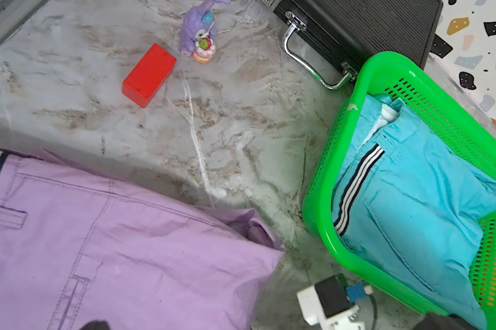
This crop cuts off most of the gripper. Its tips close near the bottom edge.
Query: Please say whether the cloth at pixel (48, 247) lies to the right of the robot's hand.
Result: No.
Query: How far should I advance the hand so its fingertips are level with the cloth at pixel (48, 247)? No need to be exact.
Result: 14 cm more.
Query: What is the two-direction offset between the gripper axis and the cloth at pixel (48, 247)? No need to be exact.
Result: Shift 19 cm to the left and 11 cm down.
